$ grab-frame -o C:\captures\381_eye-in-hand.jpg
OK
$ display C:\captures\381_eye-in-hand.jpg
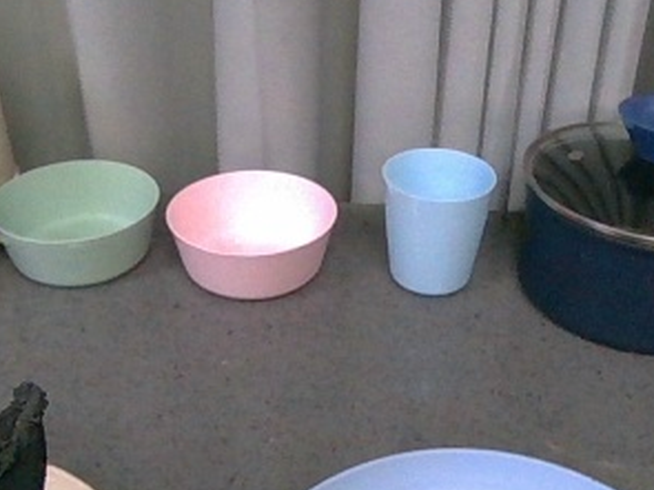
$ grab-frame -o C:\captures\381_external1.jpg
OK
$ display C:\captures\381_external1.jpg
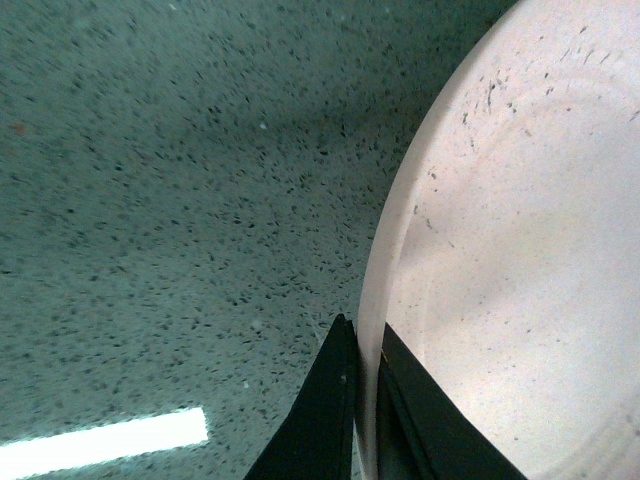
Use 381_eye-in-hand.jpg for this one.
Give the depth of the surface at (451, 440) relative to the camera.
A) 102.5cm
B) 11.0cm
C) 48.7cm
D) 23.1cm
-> C) 48.7cm
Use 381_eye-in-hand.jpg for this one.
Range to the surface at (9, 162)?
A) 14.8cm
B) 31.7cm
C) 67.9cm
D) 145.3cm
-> C) 67.9cm
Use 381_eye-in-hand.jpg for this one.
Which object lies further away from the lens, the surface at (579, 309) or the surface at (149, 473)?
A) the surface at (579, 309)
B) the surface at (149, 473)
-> A) the surface at (579, 309)
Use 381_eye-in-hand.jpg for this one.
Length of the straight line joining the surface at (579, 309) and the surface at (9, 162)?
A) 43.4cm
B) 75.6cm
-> A) 43.4cm
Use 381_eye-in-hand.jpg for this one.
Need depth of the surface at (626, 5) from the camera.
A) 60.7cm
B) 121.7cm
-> A) 60.7cm
